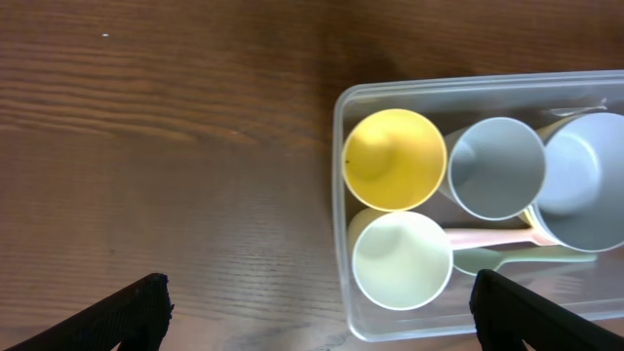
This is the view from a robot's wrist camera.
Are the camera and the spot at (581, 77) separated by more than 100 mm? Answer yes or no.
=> yes
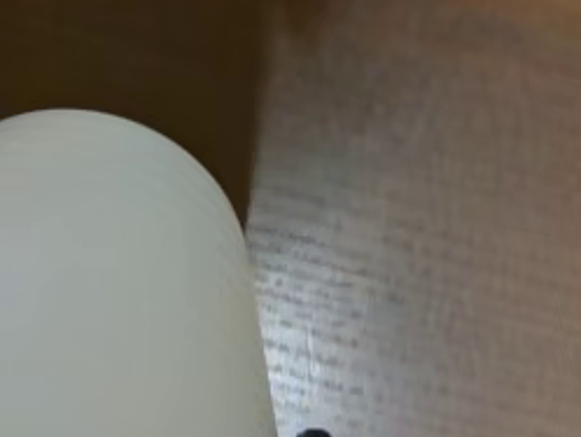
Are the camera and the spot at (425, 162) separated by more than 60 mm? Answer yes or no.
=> yes
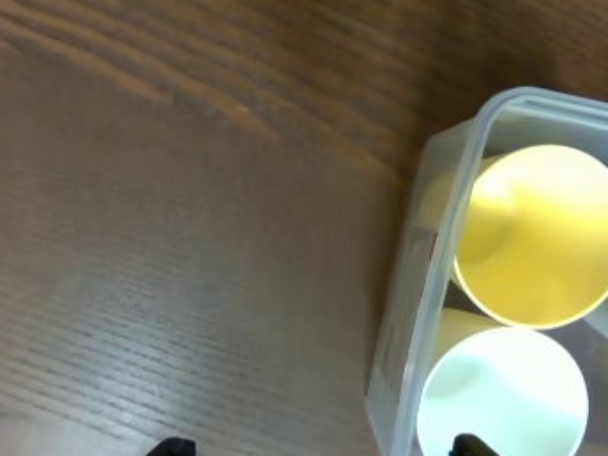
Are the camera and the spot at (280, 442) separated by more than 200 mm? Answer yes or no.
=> yes
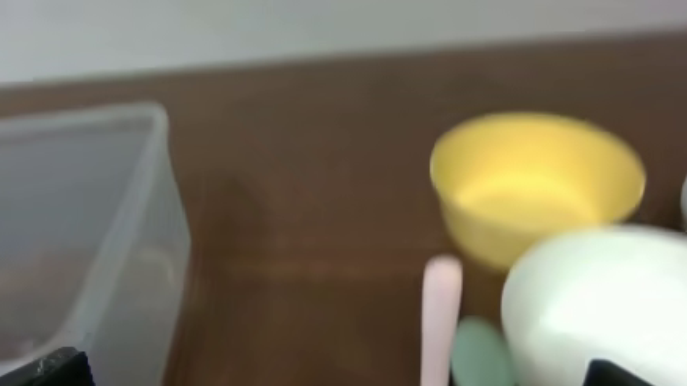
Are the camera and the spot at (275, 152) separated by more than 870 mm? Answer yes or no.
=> no
